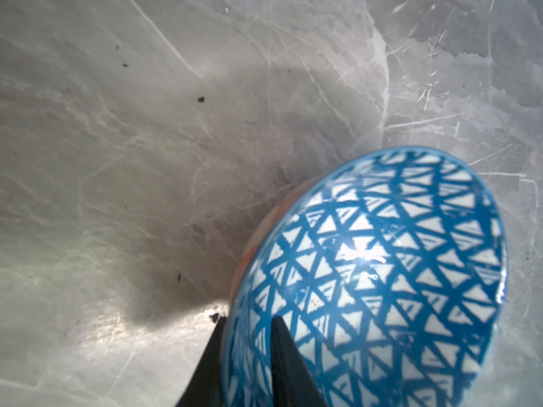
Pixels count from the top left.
how about point (135, 231), is it farther than 20 cm from the camera
(Y/N) N.
Which is further off, point (78, 189) or point (349, 351)? Point (349, 351).
Ranking point (2, 228) and point (397, 284) by distance from the camera, which comes out farther? Point (397, 284).
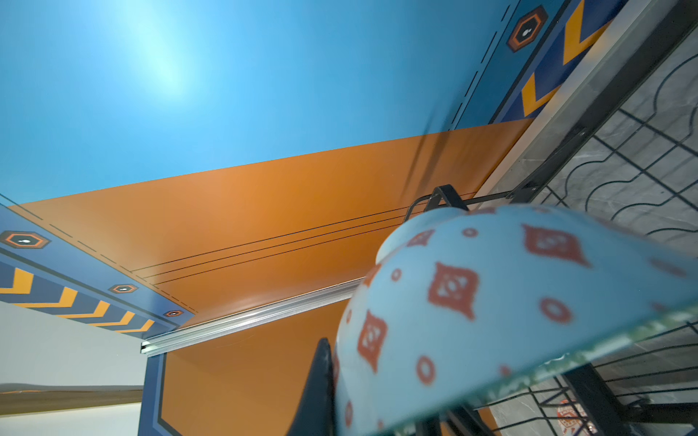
how about point (328, 131), is it farther than 70 cm from the camera
(Y/N) N.
Which is further off, point (338, 87) or point (436, 112)? Point (436, 112).
Ranking point (330, 109) and point (224, 54) by distance from the camera, which comes out farther? Point (330, 109).
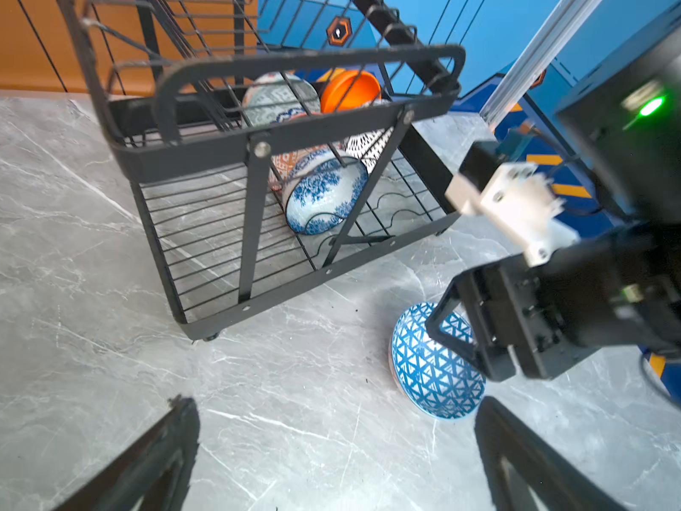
how about point (375, 213), is it farther than 70 cm from the camera
(Y/N) N.
Which is further off, point (60, 452) or point (69, 211)? Point (69, 211).
Ranking point (504, 96) and point (308, 328) by distance from the camera, which comes out farther? Point (504, 96).
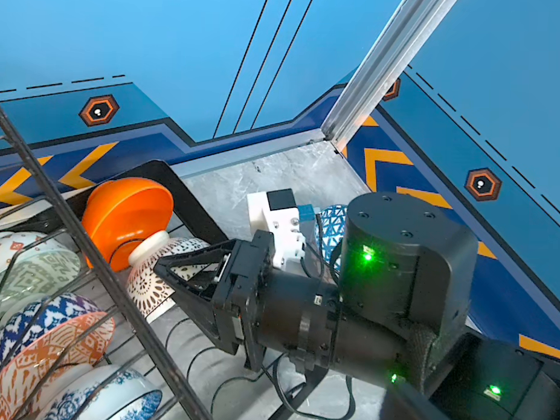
how about point (476, 416), is it farther than 57 cm from the camera
(Y/N) N.
Which is further off, point (111, 40) or point (507, 122)? Point (507, 122).
Ranking point (409, 19) and point (296, 288) by distance from the camera, which comes out farther? Point (409, 19).
